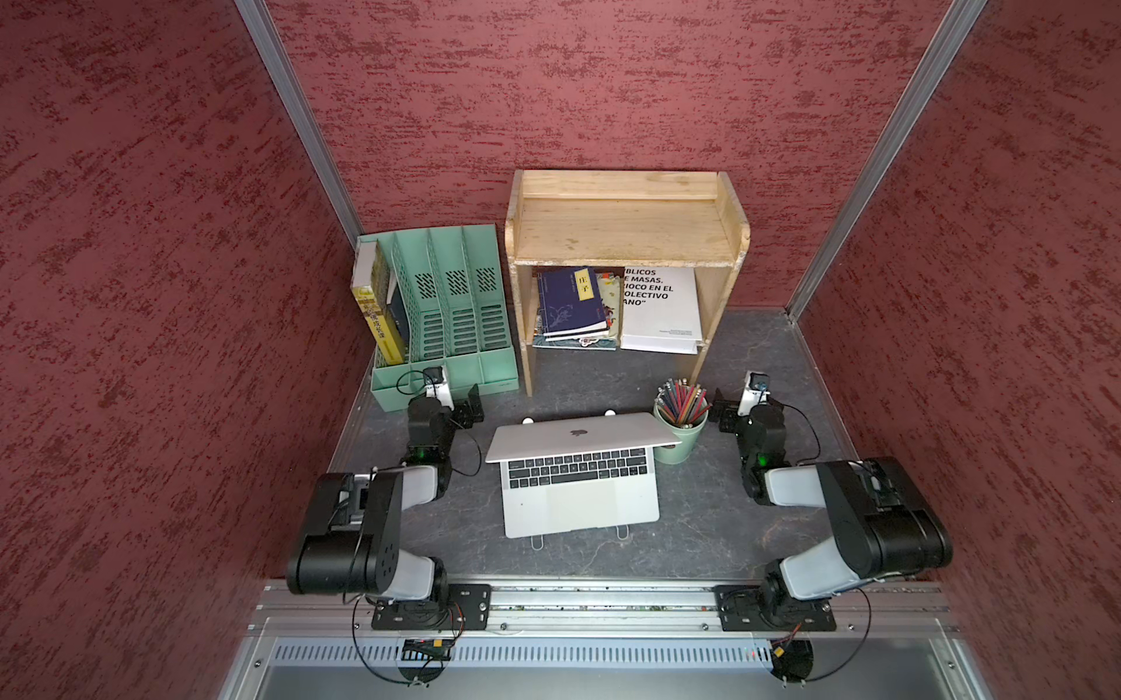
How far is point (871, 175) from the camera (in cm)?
93.2
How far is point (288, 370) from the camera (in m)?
0.829
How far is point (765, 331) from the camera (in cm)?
118.3
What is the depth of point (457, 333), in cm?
116.8
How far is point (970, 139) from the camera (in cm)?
72.2
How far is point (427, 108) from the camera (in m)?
0.841
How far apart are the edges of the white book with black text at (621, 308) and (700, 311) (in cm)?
16.2
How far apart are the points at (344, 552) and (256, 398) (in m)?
0.460
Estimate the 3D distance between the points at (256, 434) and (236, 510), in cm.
12.5
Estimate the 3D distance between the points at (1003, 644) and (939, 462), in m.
0.279
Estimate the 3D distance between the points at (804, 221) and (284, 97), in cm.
116.5
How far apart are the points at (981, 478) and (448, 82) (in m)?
1.173
